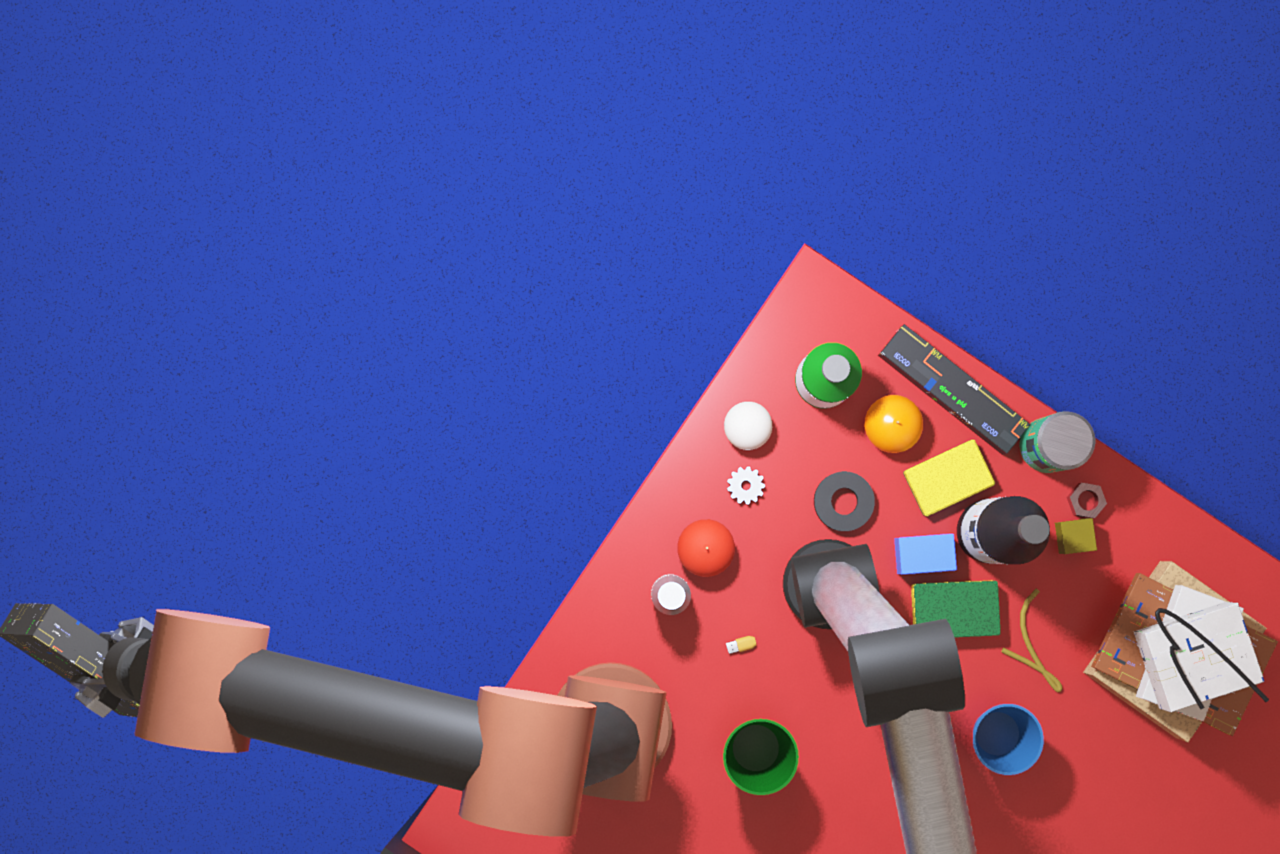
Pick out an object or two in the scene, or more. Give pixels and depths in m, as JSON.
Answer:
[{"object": "cup", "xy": [760, 756], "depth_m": 2.506}, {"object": "box", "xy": [954, 389], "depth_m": 2.495}]

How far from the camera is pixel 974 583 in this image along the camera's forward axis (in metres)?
2.491

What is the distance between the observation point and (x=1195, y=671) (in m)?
2.348

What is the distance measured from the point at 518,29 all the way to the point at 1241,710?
1504 millimetres

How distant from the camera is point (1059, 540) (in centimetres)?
250.8

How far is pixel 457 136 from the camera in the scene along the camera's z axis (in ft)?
10.560

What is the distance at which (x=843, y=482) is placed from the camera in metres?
2.509

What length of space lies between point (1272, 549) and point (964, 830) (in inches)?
58.38

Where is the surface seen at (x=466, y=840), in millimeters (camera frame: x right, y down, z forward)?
(-205, 488, 2504)

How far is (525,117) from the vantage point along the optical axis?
3.220 metres

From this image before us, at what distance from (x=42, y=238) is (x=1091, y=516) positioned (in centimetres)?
164.8

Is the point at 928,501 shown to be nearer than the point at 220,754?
Yes

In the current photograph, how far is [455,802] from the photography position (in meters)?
2.507

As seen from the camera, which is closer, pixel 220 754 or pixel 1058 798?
pixel 1058 798

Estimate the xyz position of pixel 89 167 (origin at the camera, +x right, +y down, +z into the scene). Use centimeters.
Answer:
(-83.5, -39.3, 321.7)

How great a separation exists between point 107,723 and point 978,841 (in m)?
1.368

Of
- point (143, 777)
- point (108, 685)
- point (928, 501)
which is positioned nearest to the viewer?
point (108, 685)

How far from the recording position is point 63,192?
3.214 m
